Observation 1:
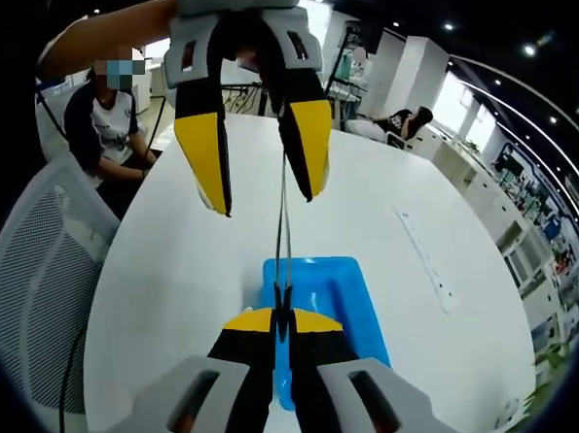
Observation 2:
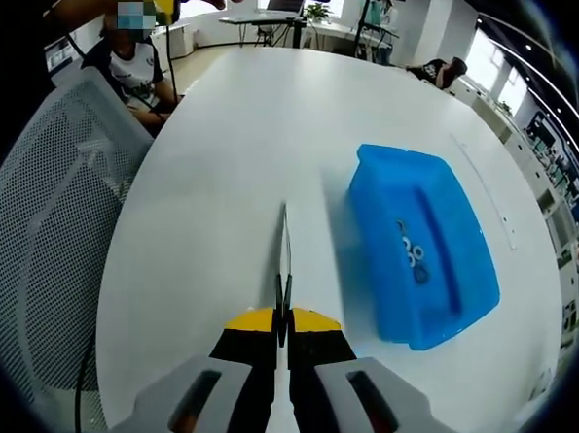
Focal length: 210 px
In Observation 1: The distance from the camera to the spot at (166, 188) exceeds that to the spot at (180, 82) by 10.3 inches.
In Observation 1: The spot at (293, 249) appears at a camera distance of 12.3 inches.
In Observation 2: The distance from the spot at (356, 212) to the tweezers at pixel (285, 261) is 3.3 inches.
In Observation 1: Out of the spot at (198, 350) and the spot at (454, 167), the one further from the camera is the spot at (454, 167).
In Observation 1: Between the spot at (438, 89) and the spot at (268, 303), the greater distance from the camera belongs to the spot at (438, 89).
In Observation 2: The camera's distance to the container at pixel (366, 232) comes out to 6.6 inches.
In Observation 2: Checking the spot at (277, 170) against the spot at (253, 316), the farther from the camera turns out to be the spot at (277, 170).
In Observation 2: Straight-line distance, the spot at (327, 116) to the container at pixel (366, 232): 8.0 inches.
